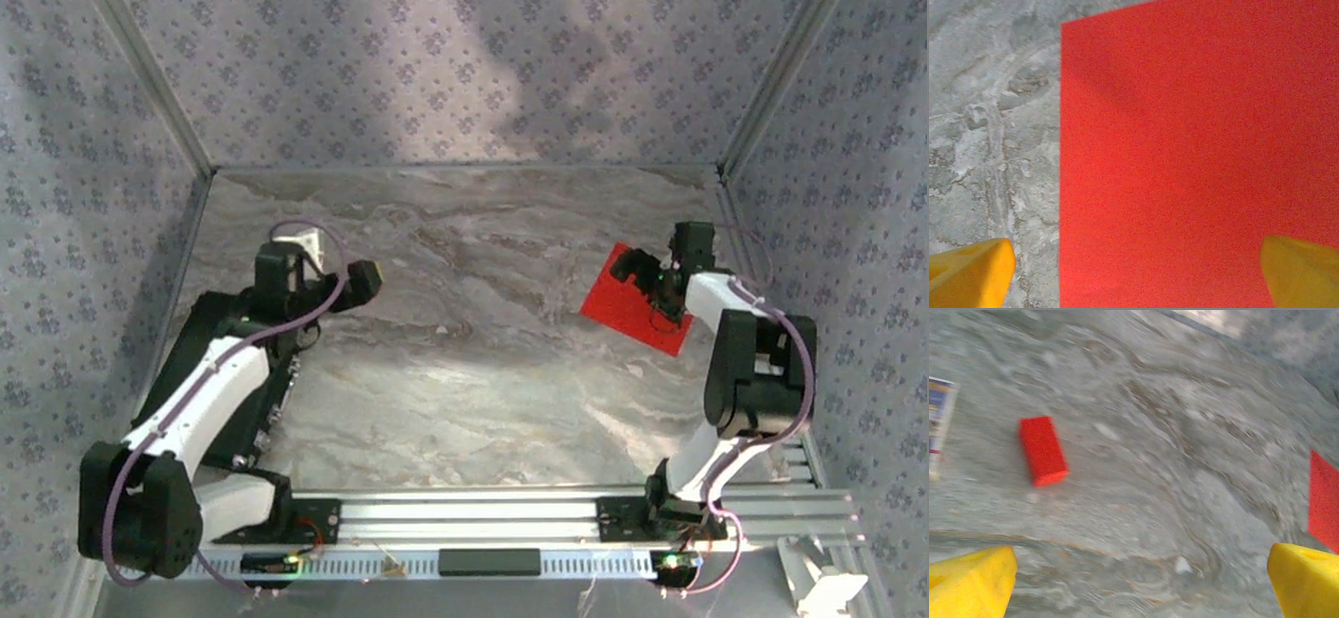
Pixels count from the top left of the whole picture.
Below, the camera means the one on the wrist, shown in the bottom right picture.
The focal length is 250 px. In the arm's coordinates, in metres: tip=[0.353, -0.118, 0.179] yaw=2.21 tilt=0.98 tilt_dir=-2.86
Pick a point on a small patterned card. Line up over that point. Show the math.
Small patterned card: pixel (938, 422)
Going straight down, the gripper lands at: (1056, 573)
Gap right in the image: about -0.116 m
Gap up in the image: about 0.112 m
Image right, in the arm's axes = (cos(yaw), sin(yaw)) = (cos(2.21), sin(2.21)) = (-0.597, 0.803)
Image up, in the arm's axes = (-sin(yaw), cos(yaw)) = (-0.803, -0.597)
Move = gap right * image right + gap up * image up = -0.116 * (-0.597, 0.803) + 0.112 * (-0.803, -0.597) = (-0.021, -0.160) m
Goal = tip + move = (0.353, -0.118) + (-0.021, -0.160) = (0.332, -0.278) m
Distance to move = sqrt((-0.021)^2 + (-0.160)^2) = 0.161 m
Lined up before the move (within 0.02 m)? 0.161 >= 0.02, so no
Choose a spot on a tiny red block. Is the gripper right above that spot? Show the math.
Tiny red block: pixel (1043, 449)
Going straight down, the gripper lands at: (1056, 573)
Gap right in the image: about -0.031 m
Gap up in the image: about 0.102 m
Image right, in the arm's axes = (cos(yaw), sin(yaw)) = (cos(2.21), sin(2.21)) = (-0.597, 0.803)
Image up, in the arm's axes = (-sin(yaw), cos(yaw)) = (-0.803, -0.597)
Move = gap right * image right + gap up * image up = -0.031 * (-0.597, 0.803) + 0.102 * (-0.803, -0.597) = (-0.063, -0.086) m
Goal = tip + move = (0.353, -0.118) + (-0.063, -0.086) = (0.290, -0.204) m
Distance to move = sqrt((-0.063)^2 + (-0.086)^2) = 0.107 m
Lined up (within 0.02 m)? 0.107 >= 0.02, so no
